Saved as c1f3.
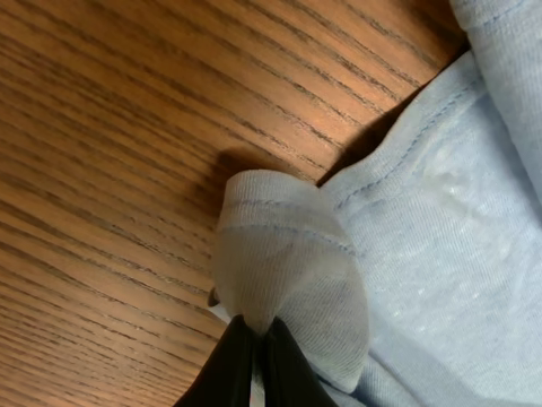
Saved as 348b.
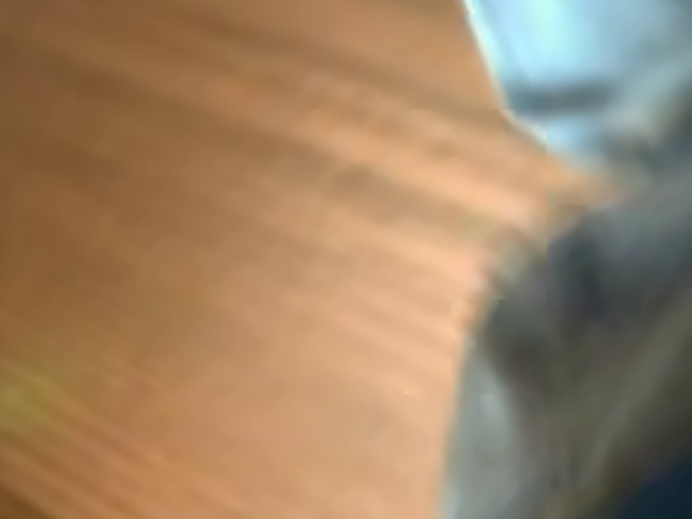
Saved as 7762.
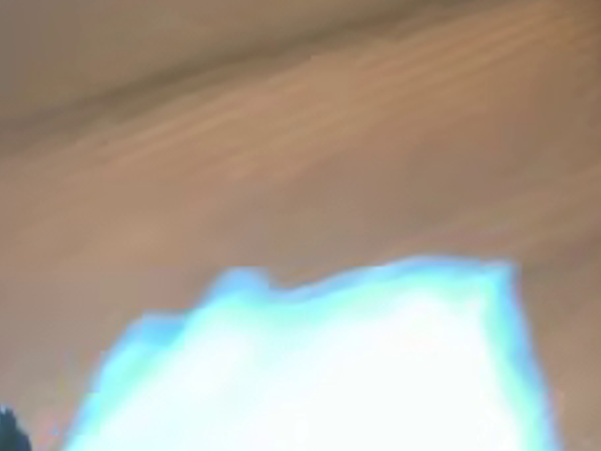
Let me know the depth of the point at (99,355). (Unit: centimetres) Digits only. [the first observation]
13.0
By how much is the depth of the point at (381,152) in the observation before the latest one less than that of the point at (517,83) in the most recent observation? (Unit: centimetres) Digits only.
31.3
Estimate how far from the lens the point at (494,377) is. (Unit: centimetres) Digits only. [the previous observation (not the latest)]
16.8
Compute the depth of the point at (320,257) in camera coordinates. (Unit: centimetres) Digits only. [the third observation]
40.2
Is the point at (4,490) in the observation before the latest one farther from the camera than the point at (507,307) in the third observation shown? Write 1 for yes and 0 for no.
0
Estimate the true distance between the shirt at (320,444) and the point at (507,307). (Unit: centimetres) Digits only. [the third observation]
10.9
